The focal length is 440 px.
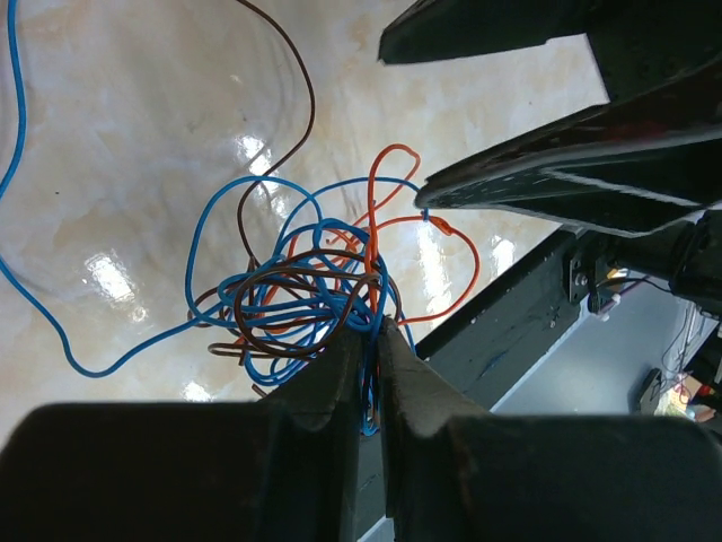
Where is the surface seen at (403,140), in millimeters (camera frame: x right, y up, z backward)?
(21, 76, -254)

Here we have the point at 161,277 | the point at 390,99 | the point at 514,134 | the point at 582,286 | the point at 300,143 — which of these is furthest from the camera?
the point at 582,286

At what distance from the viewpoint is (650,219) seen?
141mm

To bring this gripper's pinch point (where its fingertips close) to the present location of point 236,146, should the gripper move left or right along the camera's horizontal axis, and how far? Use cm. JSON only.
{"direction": "left", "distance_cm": 5.9}

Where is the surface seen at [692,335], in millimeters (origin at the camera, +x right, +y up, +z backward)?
(651, -129, -872)

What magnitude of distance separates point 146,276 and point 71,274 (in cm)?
2.7

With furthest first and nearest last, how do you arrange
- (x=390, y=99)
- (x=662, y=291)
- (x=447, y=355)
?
(x=662, y=291), (x=447, y=355), (x=390, y=99)

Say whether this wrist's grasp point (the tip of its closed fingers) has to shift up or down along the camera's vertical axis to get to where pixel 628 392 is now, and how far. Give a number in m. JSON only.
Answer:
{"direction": "down", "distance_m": 0.180}

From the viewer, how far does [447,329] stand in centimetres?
34.7

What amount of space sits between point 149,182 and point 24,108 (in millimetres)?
45

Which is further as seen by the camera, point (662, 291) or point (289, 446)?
point (662, 291)

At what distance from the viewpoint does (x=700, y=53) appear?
0.410ft

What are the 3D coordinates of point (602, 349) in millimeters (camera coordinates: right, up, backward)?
(309, -102, -573)

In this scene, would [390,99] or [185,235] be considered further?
[390,99]

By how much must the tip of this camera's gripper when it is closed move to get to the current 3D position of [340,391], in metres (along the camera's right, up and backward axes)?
(-0.006, -0.004, 0.064)

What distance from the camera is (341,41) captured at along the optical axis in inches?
8.24

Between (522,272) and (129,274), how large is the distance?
313 millimetres

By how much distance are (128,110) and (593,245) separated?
0.421 meters

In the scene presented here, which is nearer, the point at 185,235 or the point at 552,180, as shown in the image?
the point at 552,180

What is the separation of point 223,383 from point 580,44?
0.346 meters

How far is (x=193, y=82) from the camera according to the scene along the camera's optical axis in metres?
0.176

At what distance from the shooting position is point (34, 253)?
16.1cm

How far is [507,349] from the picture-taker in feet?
1.337

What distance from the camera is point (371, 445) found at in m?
0.326

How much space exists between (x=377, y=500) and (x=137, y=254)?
0.276m

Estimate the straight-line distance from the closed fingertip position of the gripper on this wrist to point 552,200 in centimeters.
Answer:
7.2

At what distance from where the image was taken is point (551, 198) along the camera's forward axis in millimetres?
140
